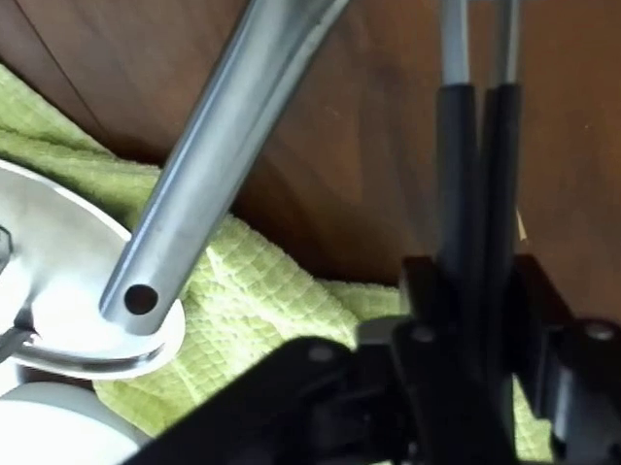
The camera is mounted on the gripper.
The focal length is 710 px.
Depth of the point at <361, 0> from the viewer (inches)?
10.9 in
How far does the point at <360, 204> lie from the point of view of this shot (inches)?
14.1 in
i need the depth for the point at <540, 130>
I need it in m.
0.309 m
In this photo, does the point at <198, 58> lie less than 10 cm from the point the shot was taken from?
no
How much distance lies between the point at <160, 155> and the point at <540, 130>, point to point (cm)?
18.0 cm
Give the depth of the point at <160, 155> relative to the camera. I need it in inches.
13.9 in
